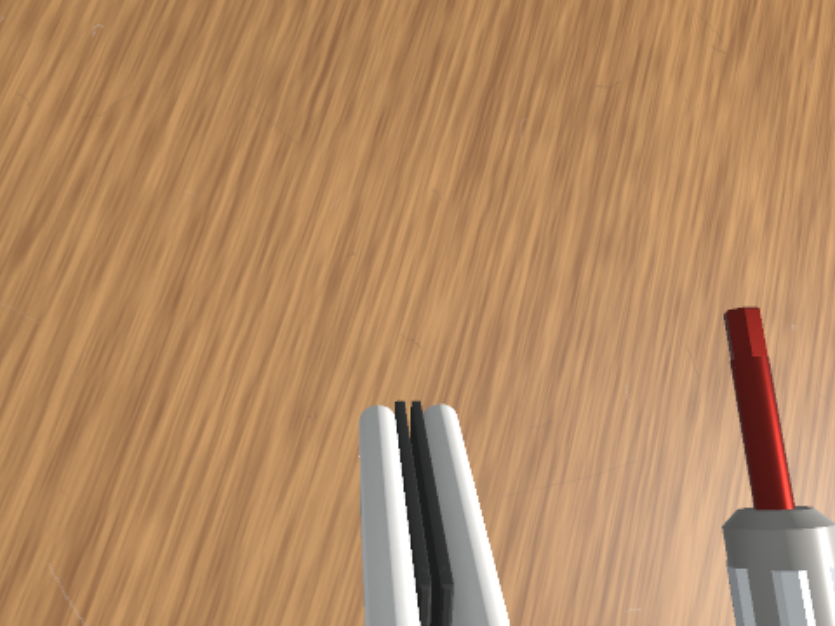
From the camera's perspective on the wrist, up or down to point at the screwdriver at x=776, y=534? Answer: down
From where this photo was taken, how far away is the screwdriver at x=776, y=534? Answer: roughly 13.7cm
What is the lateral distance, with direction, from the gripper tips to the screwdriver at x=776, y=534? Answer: right 6.7cm
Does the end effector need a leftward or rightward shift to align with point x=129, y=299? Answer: left
